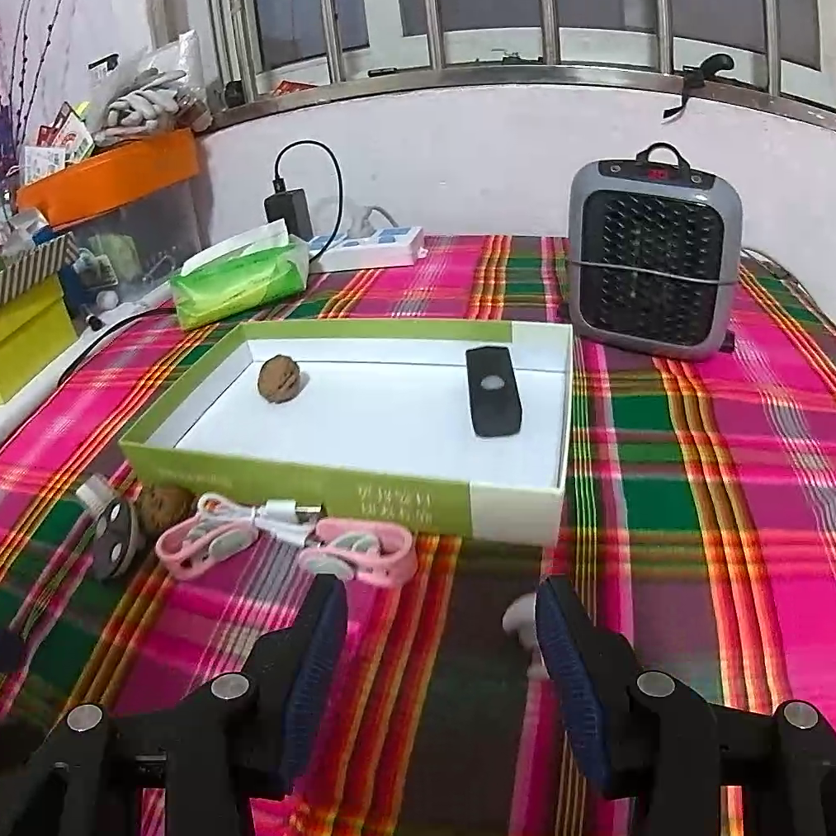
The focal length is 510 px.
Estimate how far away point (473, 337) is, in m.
0.317
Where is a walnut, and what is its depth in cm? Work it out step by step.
Pixel: (281, 380)
Opposite edges: (262, 397), (297, 362)
Apparent size = sqrt((297 - 262)^2 + (397 - 362)^2) = 49 px
Actual size: about 3.2 cm
Distance from the camera = focal length * actual size / apparent size = 510 * 3.2 / 49 = 33.3 cm
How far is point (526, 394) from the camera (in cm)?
30.3
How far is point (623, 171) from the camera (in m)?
0.267
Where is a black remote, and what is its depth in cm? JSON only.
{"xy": [494, 403], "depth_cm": 26.5}
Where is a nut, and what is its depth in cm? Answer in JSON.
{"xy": [164, 502], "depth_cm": 23.2}
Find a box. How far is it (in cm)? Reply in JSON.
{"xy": [309, 481], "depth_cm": 22.4}
